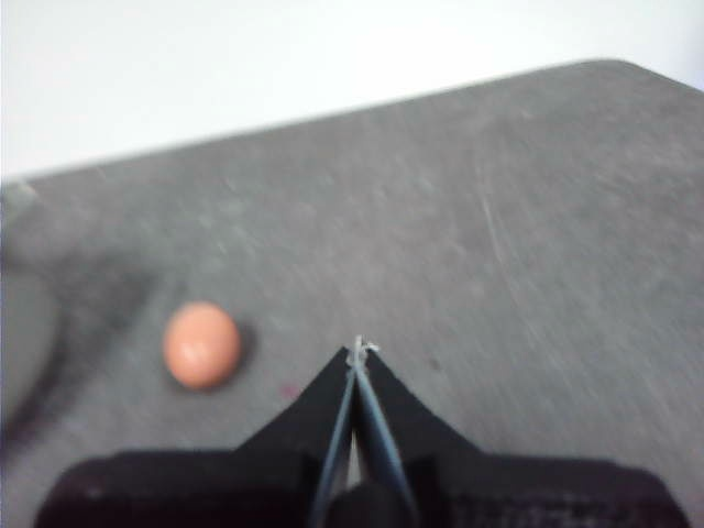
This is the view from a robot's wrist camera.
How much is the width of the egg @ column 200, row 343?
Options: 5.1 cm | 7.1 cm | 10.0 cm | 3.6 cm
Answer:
5.1 cm
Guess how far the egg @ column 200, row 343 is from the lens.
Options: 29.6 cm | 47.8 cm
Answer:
29.6 cm
